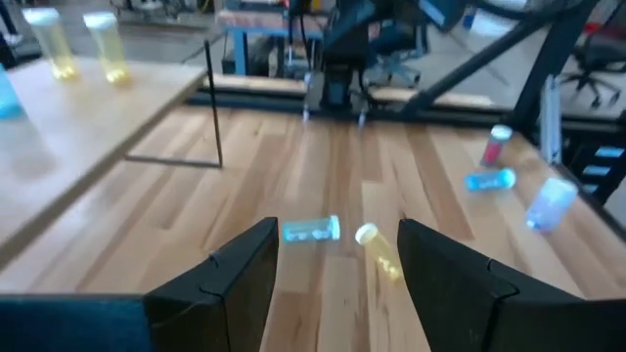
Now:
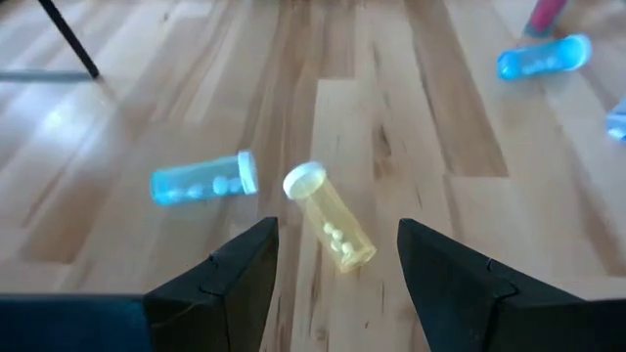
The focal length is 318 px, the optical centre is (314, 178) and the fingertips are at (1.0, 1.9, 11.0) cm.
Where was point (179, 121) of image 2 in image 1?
[282, 197]
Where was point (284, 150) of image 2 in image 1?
[348, 220]
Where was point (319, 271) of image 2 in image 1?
[378, 281]
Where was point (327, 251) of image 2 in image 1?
[381, 271]
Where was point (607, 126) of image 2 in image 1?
[527, 219]
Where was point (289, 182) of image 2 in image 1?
[359, 234]
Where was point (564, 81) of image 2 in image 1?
[504, 193]
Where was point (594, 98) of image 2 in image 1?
[519, 204]
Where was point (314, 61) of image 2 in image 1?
[356, 170]
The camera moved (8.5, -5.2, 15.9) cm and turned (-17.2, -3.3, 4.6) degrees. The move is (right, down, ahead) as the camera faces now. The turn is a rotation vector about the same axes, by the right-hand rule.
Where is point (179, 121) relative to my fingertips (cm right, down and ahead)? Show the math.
In image 1: (282, 197)
Lens distortion: small
Without the rotation = (282, 197) rotated by (17.2, 3.3, -4.6) degrees = (298, 102)
Disparity in x = 298 - 179 = 119 px
Pixels from centre = 298 - 314 = -16 px
Depth = (focal length · move right - pixels from centre · move ahead) / disparity = (318 · 8.5 - (-16) · 15.9) / 119 = (2703 - (-254.4)) / 119 = 2957.4 / 119 = 24.9 cm
Right of the camera = (x - centre x) · depth / focal length = (179 - 314) · 24.9 / 318 = -10.6 cm
Down from the camera = (y - centre y) · depth / focal length = (121 - 178) · 24.9 / 318 = -4.5 cm
From the fingertips = (right, down, depth) - fingertips = (-10.6, -4.5, 24.9) - (1.0, 1.9, 11.0) = (-11.6, -6.4, 13.9) cm
Between the fingers? no
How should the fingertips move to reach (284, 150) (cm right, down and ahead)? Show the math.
In image 1: (348, 220)
Lens distortion: small
Without the rotation = (348, 220) rotated by (17.2, 3.3, -4.6) degrees = (367, 120)
Disparity in x = 367 - 284 = 83 px
Pixels from centre = 367 - 314 = 53 px
Depth = (focal length · move right - pixels from centre · move ahead) / disparity = (318 · 8.5 - 53 · 15.9) / 83 = (2703 - 842.7) / 83 = 1860.3 / 83 = 22.4 cm
Right of the camera = (x - centre x) · depth / focal length = (284 - 314) · 22.4 / 318 = -2.1 cm
Down from the camera = (y - centre y) · depth / focal length = (150 - 178) · 22.4 / 318 = -2.0 cm
From the fingertips = (right, down, depth) - fingertips = (-2.1, -2.0, 22.4) - (1.0, 1.9, 11.0) = (-3.1, -3.9, 11.4) cm
Between the fingers? no
